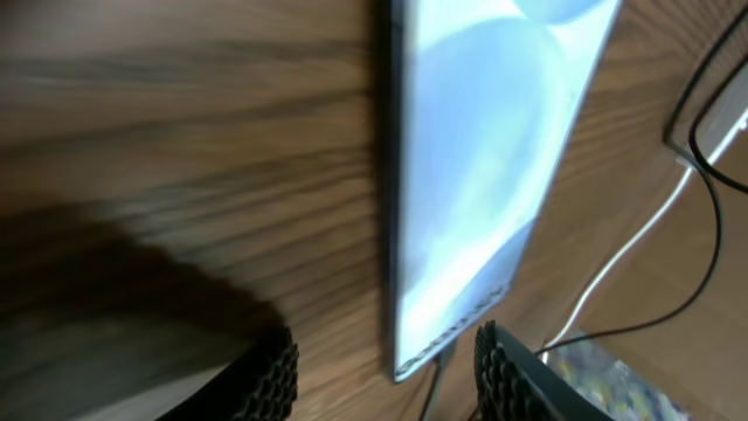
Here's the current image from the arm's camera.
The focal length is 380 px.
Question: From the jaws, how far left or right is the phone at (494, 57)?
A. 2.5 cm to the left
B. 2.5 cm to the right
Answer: B

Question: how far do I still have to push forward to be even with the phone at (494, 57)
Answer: 1.1 cm.

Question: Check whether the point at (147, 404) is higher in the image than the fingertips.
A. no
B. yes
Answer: A

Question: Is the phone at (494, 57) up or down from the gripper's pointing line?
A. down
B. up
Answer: B

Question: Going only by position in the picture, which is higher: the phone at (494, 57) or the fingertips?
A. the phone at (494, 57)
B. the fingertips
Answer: A

